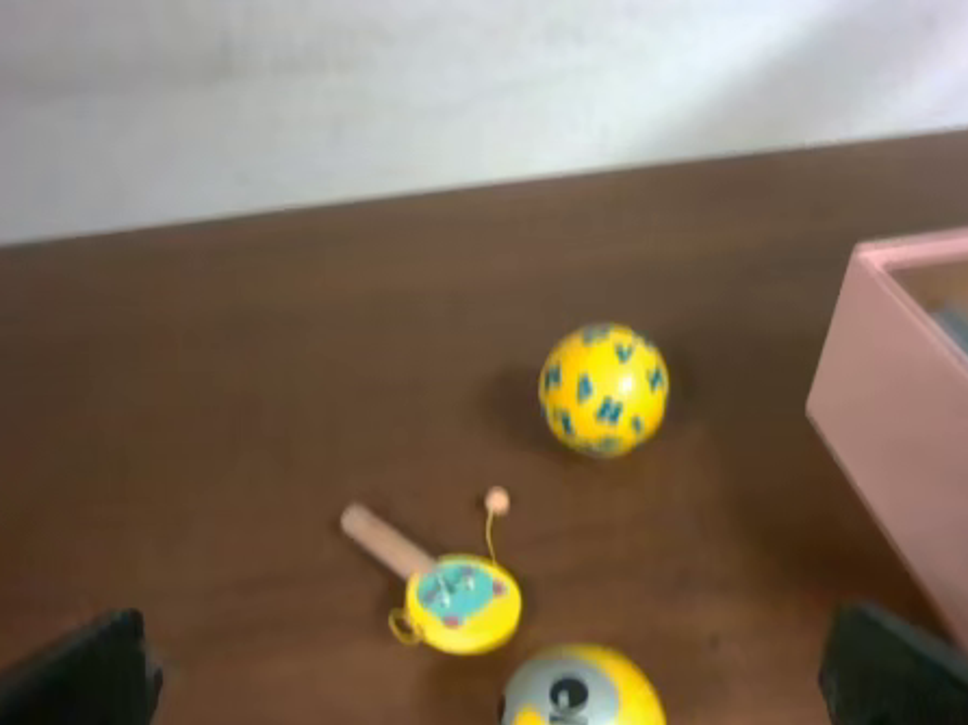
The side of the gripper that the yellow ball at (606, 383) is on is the right.
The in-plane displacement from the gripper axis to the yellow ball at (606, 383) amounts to 2.1 inches right and 2.8 inches down.
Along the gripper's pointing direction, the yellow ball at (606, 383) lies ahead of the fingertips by 9.1 inches.
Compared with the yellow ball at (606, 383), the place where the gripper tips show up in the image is lower.
